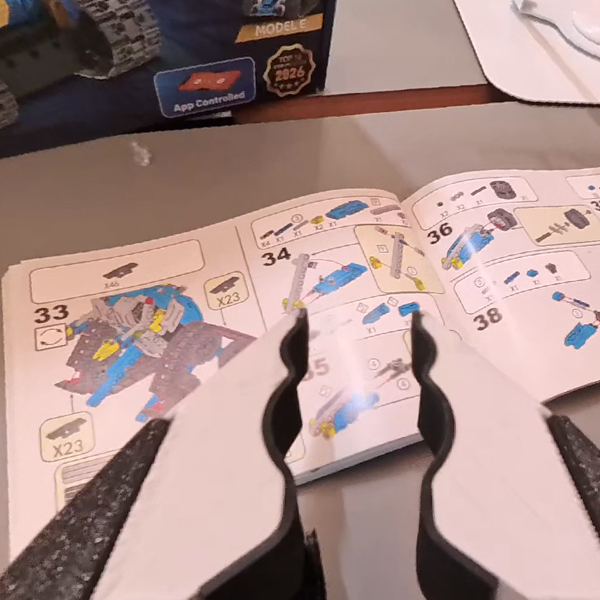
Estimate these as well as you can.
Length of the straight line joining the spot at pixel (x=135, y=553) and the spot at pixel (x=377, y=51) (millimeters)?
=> ~353 millimeters
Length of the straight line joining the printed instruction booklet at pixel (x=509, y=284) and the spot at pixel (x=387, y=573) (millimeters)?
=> ~135 millimeters
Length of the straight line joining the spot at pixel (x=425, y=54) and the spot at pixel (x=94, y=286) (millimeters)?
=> ~268 millimeters
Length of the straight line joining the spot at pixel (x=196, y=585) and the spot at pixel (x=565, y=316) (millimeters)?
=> ~198 millimeters
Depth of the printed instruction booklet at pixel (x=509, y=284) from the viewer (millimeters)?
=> The depth is 214 millimeters.
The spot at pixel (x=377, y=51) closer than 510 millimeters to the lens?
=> Yes
